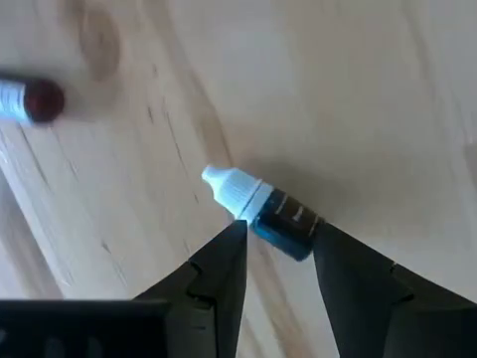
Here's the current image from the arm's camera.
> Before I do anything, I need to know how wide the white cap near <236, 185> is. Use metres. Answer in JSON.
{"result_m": 0.013}
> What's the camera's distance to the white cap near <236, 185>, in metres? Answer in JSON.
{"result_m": 0.108}
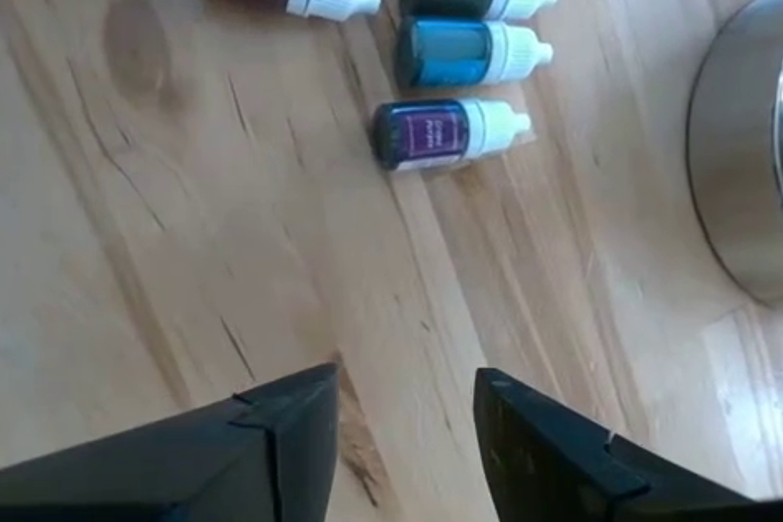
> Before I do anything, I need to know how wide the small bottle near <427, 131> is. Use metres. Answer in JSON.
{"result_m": 0.017}
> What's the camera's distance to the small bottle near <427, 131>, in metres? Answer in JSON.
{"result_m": 0.150}
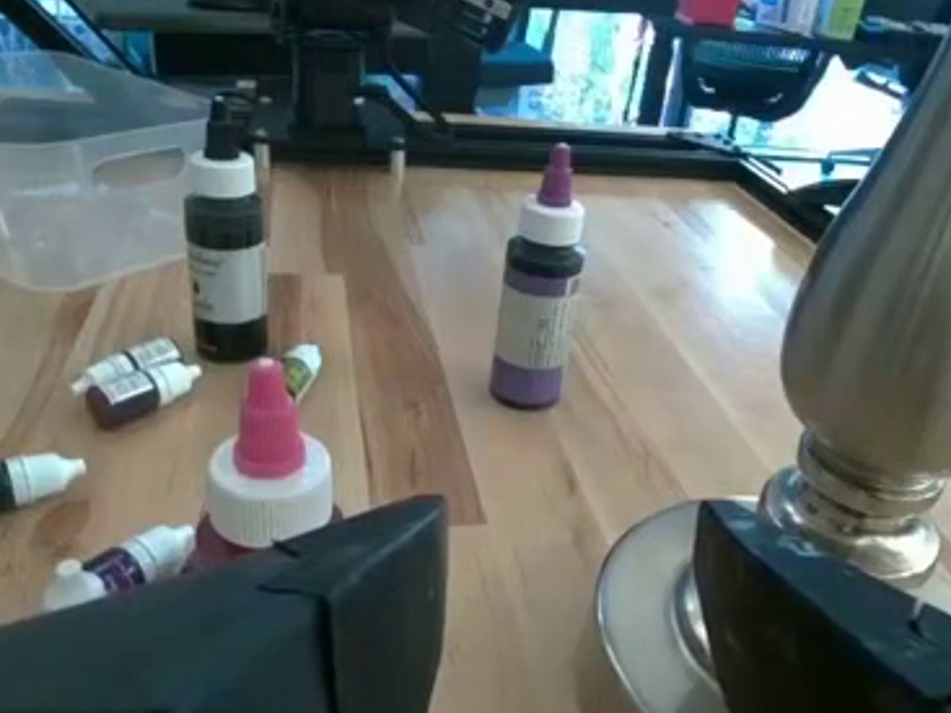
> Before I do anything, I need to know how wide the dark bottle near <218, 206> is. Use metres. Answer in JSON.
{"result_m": 0.032}
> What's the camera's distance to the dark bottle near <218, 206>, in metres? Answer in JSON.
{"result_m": 0.363}
